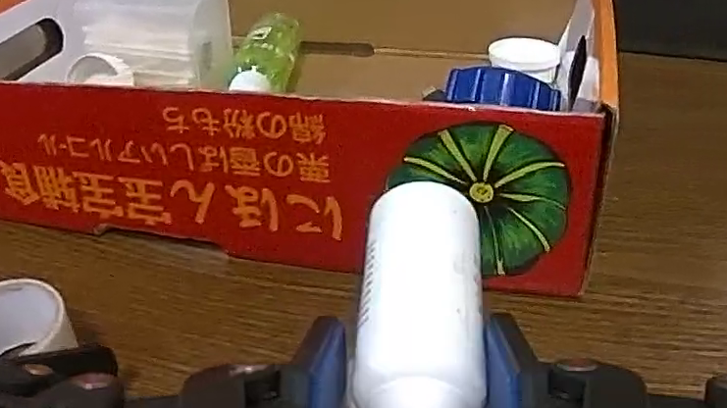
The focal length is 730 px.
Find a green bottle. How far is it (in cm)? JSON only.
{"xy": [267, 57], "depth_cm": 38.1}
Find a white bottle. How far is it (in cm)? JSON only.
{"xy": [420, 384], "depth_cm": 12.4}
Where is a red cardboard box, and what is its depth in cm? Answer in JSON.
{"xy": [262, 177], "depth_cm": 24.6}
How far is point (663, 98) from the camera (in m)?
0.401
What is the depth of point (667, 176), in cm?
32.3
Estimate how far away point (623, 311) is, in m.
0.241
